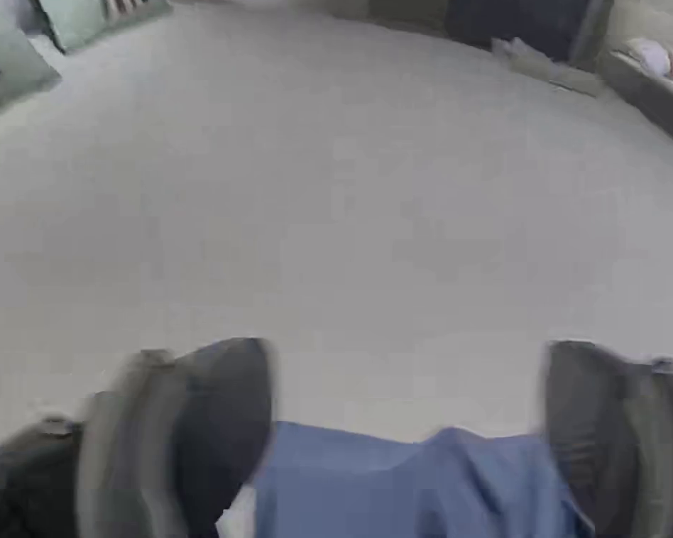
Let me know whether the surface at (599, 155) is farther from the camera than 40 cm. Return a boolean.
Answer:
true
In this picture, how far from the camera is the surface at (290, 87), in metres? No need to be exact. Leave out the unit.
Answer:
0.63
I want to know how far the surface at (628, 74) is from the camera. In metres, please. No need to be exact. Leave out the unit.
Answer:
1.93
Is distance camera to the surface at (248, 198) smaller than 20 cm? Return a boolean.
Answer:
false
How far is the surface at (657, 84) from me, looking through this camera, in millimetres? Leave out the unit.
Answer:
1679
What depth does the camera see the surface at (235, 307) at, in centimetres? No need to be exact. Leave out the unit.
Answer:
31
